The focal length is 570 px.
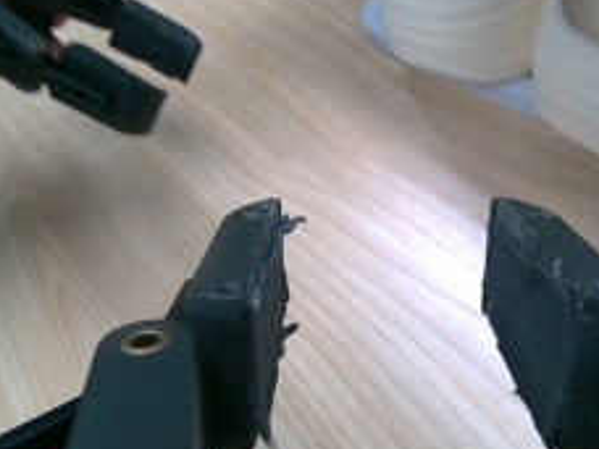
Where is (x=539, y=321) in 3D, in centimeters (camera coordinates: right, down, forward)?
(3.5, 1.4, 8.1)

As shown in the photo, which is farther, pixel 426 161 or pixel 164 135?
pixel 164 135

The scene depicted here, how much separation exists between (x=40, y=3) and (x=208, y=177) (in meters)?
0.109

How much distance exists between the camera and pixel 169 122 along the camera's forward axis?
34.2cm

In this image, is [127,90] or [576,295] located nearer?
[576,295]

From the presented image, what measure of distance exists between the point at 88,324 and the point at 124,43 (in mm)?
135

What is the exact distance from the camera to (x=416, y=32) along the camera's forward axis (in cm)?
23.2

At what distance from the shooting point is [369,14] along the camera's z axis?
11.98 inches

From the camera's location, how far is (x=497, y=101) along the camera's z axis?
0.829 ft

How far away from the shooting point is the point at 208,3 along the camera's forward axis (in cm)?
39.4

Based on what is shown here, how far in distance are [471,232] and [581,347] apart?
0.517 ft

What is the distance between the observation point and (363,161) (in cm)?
26.7

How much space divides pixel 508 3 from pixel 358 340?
0.141 m

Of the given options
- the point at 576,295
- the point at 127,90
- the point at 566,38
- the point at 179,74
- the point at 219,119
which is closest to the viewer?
the point at 576,295

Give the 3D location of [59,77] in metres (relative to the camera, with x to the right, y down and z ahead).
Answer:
(-0.088, -0.054, 0.215)

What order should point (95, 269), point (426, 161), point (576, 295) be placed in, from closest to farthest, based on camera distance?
point (576, 295) < point (426, 161) < point (95, 269)

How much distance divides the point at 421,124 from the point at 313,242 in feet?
0.248

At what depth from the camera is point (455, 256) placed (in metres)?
0.223

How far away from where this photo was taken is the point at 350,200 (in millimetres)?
257

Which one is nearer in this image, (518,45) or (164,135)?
(518,45)

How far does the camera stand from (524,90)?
0.236 metres

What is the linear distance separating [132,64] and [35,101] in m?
0.084

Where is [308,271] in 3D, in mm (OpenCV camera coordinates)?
(5, 20, 247)
